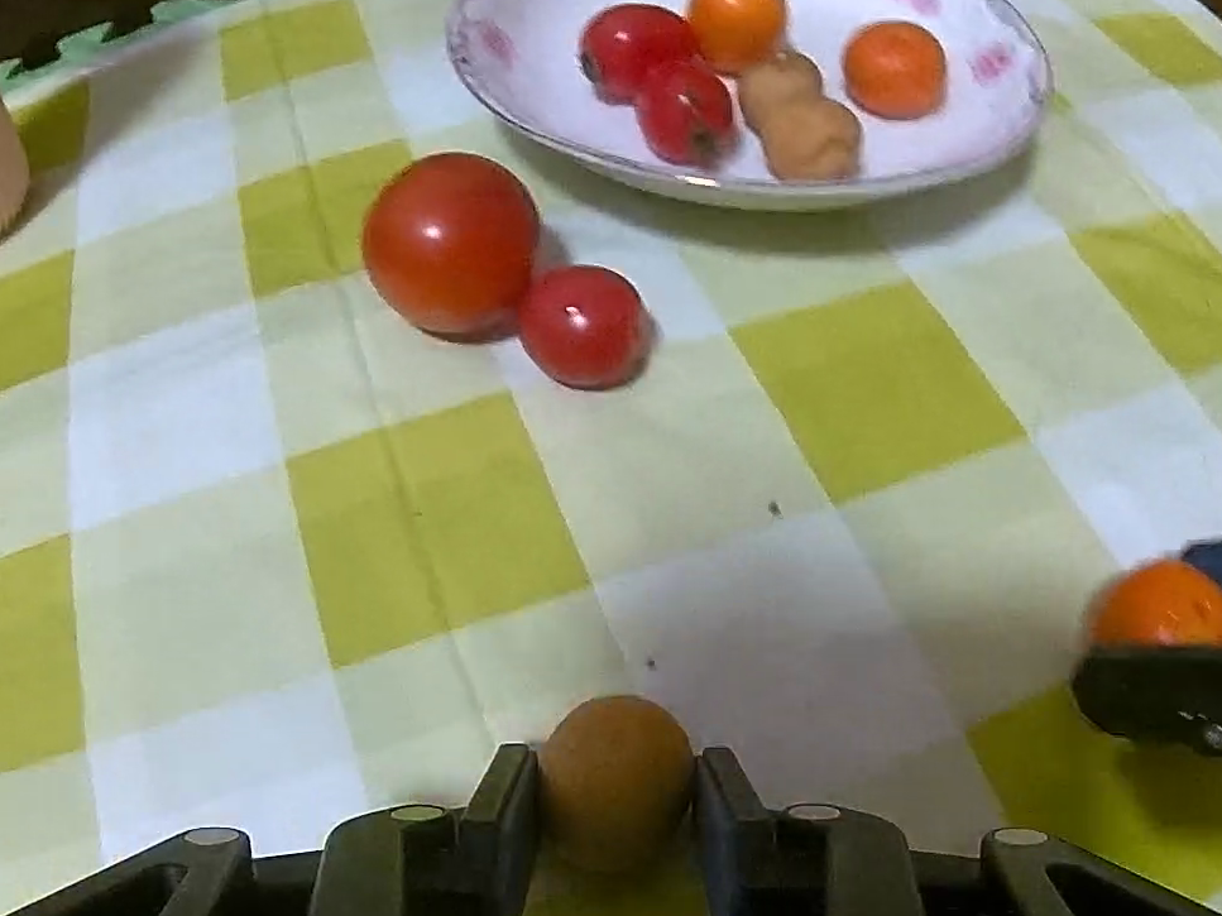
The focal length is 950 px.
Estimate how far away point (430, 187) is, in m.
0.201
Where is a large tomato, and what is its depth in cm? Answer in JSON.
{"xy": [451, 234], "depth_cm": 20.0}
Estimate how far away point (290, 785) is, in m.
0.170
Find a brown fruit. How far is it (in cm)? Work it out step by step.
Position in the image: (621, 758)
Endpoints: (616, 696), (616, 873)
Size in pixels = 873 - 696 = 177 px
Physical size ~ 2.9 cm
Distance = focal length * physical size / size in pixels = 950 * 2.9 / 177 = 15.6 cm
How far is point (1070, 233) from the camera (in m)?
0.250
